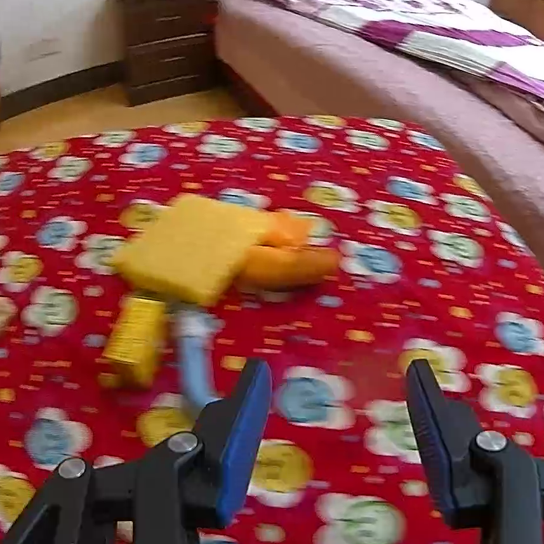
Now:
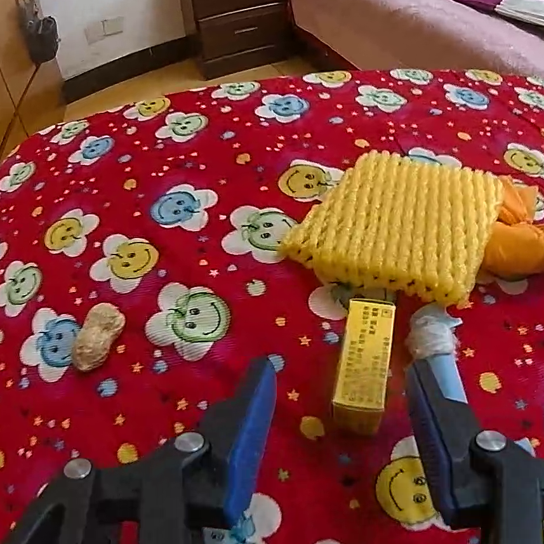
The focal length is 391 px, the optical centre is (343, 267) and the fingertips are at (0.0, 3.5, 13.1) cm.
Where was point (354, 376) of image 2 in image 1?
[120, 342]
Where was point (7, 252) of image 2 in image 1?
out of view
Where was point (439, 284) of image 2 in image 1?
[190, 290]
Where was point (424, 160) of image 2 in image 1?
[236, 198]
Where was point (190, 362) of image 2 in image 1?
[48, 337]
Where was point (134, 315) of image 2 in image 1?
[19, 307]
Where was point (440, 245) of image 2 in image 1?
[199, 263]
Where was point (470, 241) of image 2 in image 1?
[219, 260]
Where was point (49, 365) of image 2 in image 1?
out of view
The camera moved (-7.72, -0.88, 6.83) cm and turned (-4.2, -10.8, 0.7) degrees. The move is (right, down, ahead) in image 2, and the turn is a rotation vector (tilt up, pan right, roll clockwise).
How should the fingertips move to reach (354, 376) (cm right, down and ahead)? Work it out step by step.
Same point in image 1: (120, 342)
Lens distortion: too large to triangulate
Depth by eye ≈ 11.7 cm
Right of the camera = (x - centre x) · depth / focal length = (354 - 343) · 11.7 / 391 = 0.3 cm
Down from the camera = (y - centre y) · depth / focal length = (376 - 267) · 11.7 / 391 = 3.3 cm
From the fingertips = (right, down, depth) - fingertips = (0.3, 3.3, 11.7) - (0.0, 3.5, 13.1) = (0.3, -0.2, -1.4) cm
Would the fingertips close on that exact spot? yes
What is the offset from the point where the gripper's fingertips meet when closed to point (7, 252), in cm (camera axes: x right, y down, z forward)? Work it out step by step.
Same point in image 1: out of view, so can't triangulate
Depth by eye ≈ 17.6 cm
Right of the camera ≈ -21.0 cm
Down from the camera ≈ -0.9 cm
From the fingertips = (right, down, depth) - fingertips = (-21.0, -0.9, 17.6) - (0.0, 3.5, 13.1) = (-21.0, -4.4, 4.5) cm
Would the fingertips close on that exact spot? no
